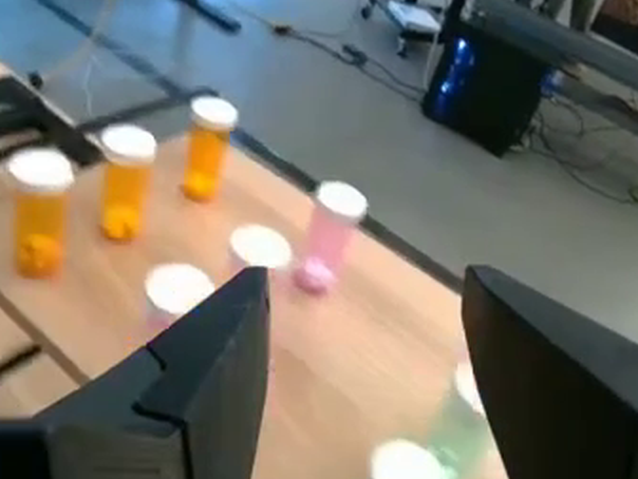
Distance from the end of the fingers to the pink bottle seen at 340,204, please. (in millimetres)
209

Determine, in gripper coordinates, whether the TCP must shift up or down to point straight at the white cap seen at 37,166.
down

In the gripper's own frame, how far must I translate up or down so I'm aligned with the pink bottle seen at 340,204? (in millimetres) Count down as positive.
65

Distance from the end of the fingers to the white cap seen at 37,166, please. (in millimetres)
218

